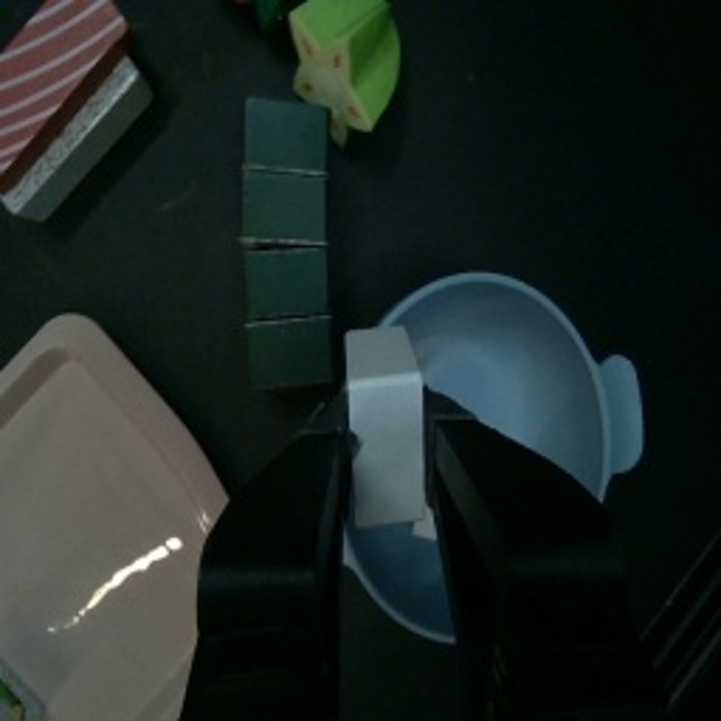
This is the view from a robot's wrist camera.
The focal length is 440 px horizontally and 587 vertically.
[request] 13 cm — is the spot at column 311, row 364 closer than that to the camera?
[reply] No
[request] How much distance separates the camera from the green strip at column 285, row 254? It may not be in the frame, in which case answer "not visible".
[reply] 21.5 cm
[request] If you measured straight from the spot at column 483, row 130 to the small blue-grey bowl at column 522, row 381 with a ruler, what would you get? It may not be in the frame, in which case answer "not visible".
[reply] 11.4 cm
[request] Could you estimate how far the spot at column 370, row 204 is from the camera?
[reply] 25.9 cm
